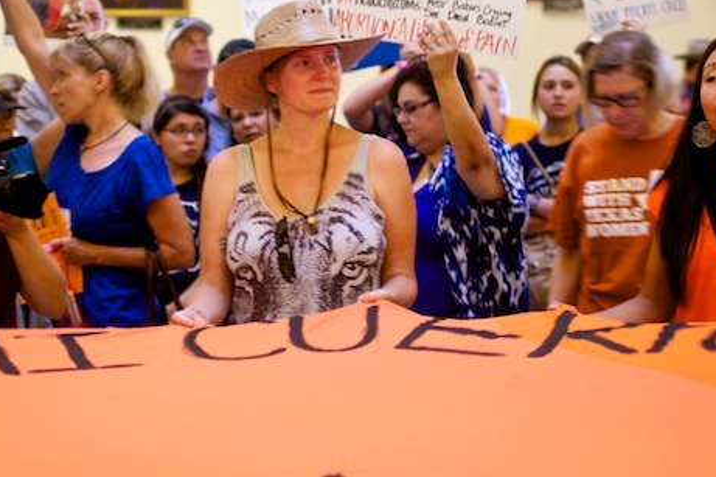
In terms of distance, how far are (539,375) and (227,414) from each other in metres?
0.58

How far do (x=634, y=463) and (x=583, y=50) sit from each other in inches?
128

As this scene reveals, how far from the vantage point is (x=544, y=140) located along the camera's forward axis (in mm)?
5702

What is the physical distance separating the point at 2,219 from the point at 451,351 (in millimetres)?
1201

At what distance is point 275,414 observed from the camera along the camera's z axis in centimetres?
224

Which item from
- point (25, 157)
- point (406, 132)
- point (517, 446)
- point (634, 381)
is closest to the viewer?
point (517, 446)

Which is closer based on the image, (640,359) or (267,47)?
(640,359)

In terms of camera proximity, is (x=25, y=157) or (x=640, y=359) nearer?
(x=640, y=359)

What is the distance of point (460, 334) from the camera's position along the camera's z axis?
9.45 feet

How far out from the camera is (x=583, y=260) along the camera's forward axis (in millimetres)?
3962

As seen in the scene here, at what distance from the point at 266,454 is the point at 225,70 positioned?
1.93 m

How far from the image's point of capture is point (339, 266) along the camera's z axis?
11.1ft

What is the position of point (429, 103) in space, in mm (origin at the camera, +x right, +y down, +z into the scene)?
(202, -382, 4045)

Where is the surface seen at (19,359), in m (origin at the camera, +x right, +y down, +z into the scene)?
(-0.65, 0.23, 2.77)

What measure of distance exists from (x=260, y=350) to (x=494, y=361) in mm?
472

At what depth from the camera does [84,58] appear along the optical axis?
417cm

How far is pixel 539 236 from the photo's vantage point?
5.18 meters

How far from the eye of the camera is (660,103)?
399cm

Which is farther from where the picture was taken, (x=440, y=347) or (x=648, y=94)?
(x=648, y=94)

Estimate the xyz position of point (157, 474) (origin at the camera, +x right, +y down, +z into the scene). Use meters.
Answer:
(-0.26, 0.30, 1.86)

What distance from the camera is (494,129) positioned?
5.52m

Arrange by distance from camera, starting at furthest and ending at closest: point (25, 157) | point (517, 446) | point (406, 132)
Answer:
point (406, 132)
point (25, 157)
point (517, 446)

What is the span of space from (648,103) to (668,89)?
3.8 inches
